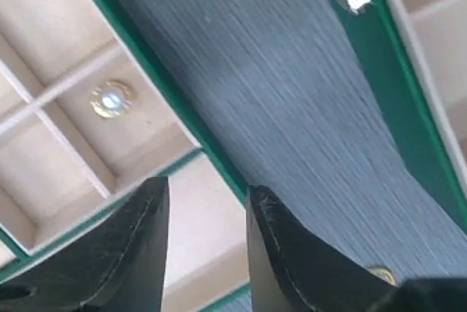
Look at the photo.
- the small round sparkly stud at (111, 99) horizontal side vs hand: Left.
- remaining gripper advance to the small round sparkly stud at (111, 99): 5.8 cm.
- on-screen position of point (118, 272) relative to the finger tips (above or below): Below.
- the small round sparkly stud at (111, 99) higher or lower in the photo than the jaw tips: Higher.
